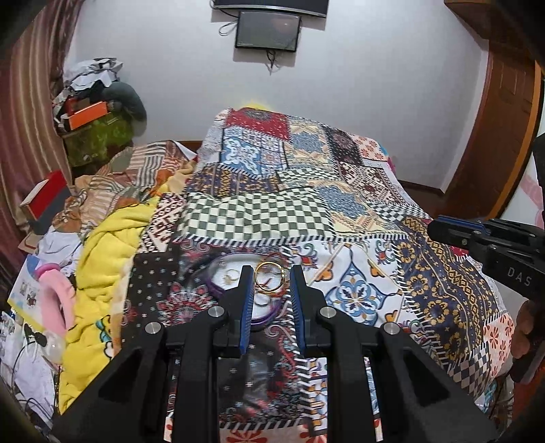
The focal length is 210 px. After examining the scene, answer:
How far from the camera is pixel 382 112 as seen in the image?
1.35 metres

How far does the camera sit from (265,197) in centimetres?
40.0

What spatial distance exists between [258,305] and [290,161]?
1.669 feet

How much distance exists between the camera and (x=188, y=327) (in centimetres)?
6.9

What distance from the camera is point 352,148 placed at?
758 mm

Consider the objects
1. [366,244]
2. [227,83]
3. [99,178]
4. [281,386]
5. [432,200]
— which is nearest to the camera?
[281,386]

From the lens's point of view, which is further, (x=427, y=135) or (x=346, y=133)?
(x=427, y=135)

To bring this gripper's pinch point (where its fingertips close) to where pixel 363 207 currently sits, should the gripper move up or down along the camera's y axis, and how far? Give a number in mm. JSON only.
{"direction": "up", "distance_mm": 64}

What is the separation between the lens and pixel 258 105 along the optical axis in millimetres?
1345

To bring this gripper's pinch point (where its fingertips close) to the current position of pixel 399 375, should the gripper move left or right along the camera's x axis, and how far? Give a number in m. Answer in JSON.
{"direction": "right", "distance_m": 0.040}

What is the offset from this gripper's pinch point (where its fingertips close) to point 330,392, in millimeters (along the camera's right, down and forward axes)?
(18, 19, -84)

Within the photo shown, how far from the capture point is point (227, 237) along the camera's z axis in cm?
32.4

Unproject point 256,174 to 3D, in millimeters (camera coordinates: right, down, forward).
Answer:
(-48, -130, 591)

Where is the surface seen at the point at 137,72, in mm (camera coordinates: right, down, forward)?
(-1014, -1094, 1020)

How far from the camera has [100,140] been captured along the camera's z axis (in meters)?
0.94

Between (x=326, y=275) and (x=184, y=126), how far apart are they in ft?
5.13

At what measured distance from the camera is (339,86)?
1237 mm

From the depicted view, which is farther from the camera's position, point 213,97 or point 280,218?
point 213,97

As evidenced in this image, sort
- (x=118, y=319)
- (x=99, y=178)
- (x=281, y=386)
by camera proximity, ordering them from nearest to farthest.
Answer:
(x=281, y=386)
(x=118, y=319)
(x=99, y=178)

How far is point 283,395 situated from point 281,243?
217 millimetres

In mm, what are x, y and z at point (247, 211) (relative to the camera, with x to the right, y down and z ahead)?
(-45, -15, 365)

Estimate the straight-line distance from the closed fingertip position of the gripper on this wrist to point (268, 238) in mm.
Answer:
196

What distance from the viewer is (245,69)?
114.9 centimetres

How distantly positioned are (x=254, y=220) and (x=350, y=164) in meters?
0.52

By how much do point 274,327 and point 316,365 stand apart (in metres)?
0.07

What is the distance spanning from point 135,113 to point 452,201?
2.96 metres
